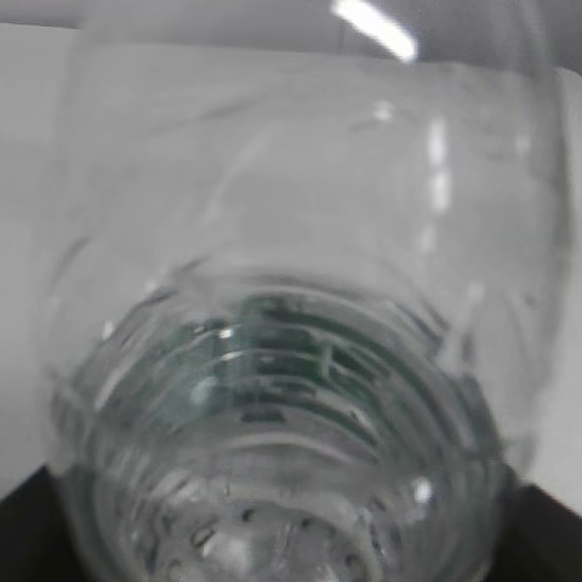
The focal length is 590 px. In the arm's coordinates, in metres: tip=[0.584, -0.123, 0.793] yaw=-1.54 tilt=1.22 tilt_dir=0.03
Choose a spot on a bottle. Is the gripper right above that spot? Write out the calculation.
Bottle: pixel (306, 243)
Spot straight below the gripper: (263, 570)
Gap right in the image ≈ 0.021 m
Gap up in the image ≈ 0.154 m
Image right, in the arm's axes = (cos(yaw), sin(yaw)) = (cos(-1.54), sin(-1.54)) = (0.031, -1.000)
Image up, in the arm's axes = (-sin(yaw), cos(yaw)) = (1.000, 0.031)
Move = gap right × image right + gap up × image up = 0.021 × (0.031, -1.000) + 0.154 × (1.000, 0.031) = (0.155, -0.016) m
Goal = tip + move = (0.584, -0.123) + (0.155, -0.016) = (0.739, -0.139) m
Distance to move = √(0.155² + (-0.016)²) = 0.156 m
Lined up (within 0.02 m)? 0.156 ≥ 0.02, so no
